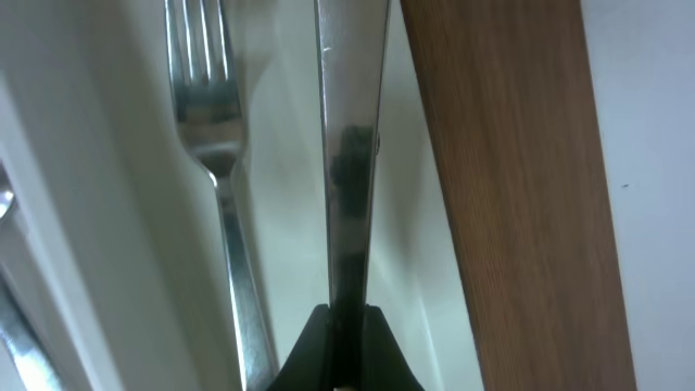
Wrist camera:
larger camera distance the surface at [509, 184] or the surface at [177, 284] ... The surface at [509, 184].
the surface at [64, 363] camera distance ... 12.8 centimeters.
the surface at [418, 50] camera range ... 19.1 centimeters.
line length the surface at [542, 47] to the surface at [127, 32] ... 23.9 centimeters.
the surface at [542, 47] camera range ... 23.3 centimeters.
camera depth of the surface at [682, 114] ... 21.6 centimeters.
the surface at [127, 32] distance to camera ... 13.0 centimeters.
Distance (the surface at [418, 50], the surface at [64, 363]) ... 21.0 centimeters.
